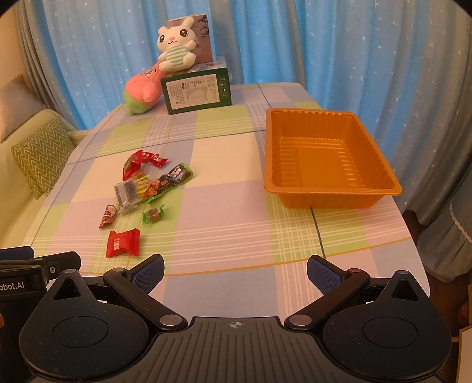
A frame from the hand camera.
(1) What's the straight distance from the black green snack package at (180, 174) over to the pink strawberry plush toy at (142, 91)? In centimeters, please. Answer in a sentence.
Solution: Measured point to point, the black green snack package at (180, 174) and the pink strawberry plush toy at (142, 91) are 42.8cm apart.
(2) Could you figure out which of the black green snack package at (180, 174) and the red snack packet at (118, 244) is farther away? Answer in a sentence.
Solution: Checking the black green snack package at (180, 174) against the red snack packet at (118, 244), the farther from the camera turns out to be the black green snack package.
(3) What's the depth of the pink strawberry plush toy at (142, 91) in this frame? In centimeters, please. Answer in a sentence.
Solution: Relative to the camera, the pink strawberry plush toy at (142, 91) sits at a depth of 61.7cm.
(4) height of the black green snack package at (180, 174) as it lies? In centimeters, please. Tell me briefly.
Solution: The black green snack package at (180, 174) stands 2.5cm high.
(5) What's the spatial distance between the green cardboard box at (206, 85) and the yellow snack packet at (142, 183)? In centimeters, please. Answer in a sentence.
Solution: A straight line from the green cardboard box at (206, 85) to the yellow snack packet at (142, 183) would be 36.8cm long.
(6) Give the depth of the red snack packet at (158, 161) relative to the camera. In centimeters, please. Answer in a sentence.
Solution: The distance from the camera to the red snack packet at (158, 161) is 45.1cm.
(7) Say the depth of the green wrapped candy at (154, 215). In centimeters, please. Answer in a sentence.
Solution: The distance between the lens and the green wrapped candy at (154, 215) is 34.8cm.
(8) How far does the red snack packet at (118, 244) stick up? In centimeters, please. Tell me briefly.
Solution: The red snack packet at (118, 244) rises 2.4cm from the table.
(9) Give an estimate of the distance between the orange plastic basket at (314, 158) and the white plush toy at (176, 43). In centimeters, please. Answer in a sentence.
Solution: The real-world distance between the orange plastic basket at (314, 158) and the white plush toy at (176, 43) is approximately 51.6cm.
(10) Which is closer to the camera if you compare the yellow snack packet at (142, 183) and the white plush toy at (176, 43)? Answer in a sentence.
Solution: In the depth comparison of the yellow snack packet at (142, 183) and the white plush toy at (176, 43), the closer one is the yellow snack packet.
